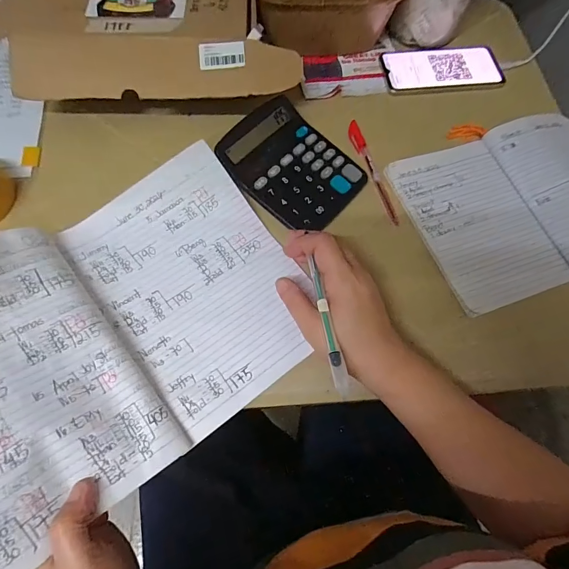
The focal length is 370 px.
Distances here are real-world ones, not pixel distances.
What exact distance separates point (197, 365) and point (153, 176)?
198mm

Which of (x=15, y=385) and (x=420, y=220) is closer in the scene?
(x=15, y=385)

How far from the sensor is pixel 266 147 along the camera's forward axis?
0.42 metres

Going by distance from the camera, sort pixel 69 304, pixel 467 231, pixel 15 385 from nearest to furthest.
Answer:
pixel 15 385 → pixel 69 304 → pixel 467 231

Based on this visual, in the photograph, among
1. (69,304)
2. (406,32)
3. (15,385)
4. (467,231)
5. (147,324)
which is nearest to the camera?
(15,385)

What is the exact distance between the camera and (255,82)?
411mm

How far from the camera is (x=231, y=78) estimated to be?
16.24 inches

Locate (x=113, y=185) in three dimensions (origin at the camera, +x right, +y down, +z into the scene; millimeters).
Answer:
(-201, -116, 439)

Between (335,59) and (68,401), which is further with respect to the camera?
(335,59)

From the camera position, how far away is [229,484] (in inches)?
17.31

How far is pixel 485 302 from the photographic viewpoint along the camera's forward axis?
0.37 meters

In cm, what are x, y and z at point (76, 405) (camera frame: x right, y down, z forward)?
(-16.4, 9.6, 29.4)

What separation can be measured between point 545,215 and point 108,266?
0.47m

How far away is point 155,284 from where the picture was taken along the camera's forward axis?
1.222ft

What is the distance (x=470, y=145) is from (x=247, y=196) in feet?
0.91

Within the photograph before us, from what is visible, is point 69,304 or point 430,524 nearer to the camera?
point 430,524

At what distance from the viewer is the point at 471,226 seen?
1.341 ft

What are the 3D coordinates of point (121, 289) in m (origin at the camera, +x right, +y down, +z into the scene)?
(-0.159, 0.005, 0.364)

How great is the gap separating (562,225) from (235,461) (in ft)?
1.50

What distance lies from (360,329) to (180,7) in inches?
16.67

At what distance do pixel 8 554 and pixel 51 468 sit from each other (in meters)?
0.05

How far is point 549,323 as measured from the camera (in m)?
0.44

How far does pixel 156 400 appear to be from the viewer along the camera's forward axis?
0.32m
